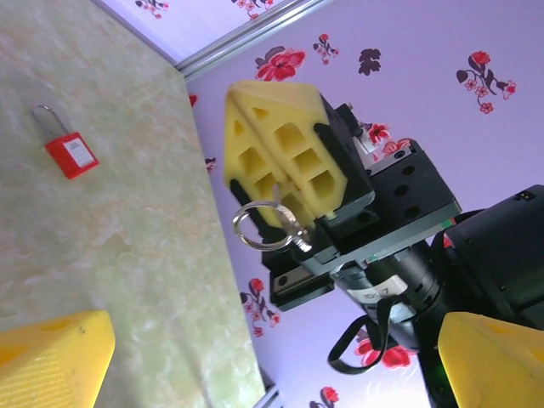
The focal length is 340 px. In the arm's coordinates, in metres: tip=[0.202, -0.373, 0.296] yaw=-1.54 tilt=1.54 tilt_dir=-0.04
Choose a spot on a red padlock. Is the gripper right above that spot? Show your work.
Red padlock: pixel (70, 153)
Going straight down, the gripper lands: left of the image
Error right in the image ≈ -0.029 m, ignoring height (the point only appears right of the landing spot because of the viewpoint)
Error up in the image ≈ 0.278 m
Image right, in the arm's axes = (cos(yaw), sin(yaw)) = (cos(-1.54), sin(-1.54)) = (0.031, -1.000)
Image up, in the arm's axes = (-sin(yaw), cos(yaw)) = (1.000, 0.031)
Move = error right * image right + error up * image up = -0.029 * (0.031, -1.000) + 0.278 * (1.000, 0.031) = (0.277, 0.038) m
Goal = tip + move = (0.202, -0.373) + (0.277, 0.038) = (0.479, -0.335) m
Length of the move = sqrt(0.277^2 + 0.038^2) = 0.280 m
Lined up (within 0.02 m)? 0.280 >= 0.02, so no
